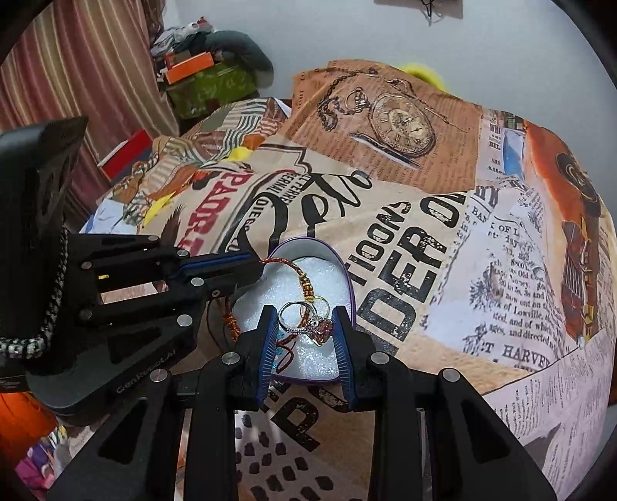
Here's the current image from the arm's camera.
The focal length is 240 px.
Please tell me the depth of point (116, 158) as seen from the camera. In mm, please.
=> 764
If I'm looking through this camera, how far away is the newspaper-print cloth at (444, 251)? In mm, please.
=> 176
How far from the camera would you say the point at (321, 330) is? In mm, please.
=> 138
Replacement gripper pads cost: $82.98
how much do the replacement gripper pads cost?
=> The replacement gripper pads cost $82.98.
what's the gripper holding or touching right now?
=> looks like some ring-shaped jewelry between the fingertips
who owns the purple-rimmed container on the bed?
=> Can't tell who owns it from the photo.
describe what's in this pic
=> A black gripper is reaching over a purple-rimmed container with jewelry in it, on a newspaper-print cloth, with a striped curtain and some piled items in the background.
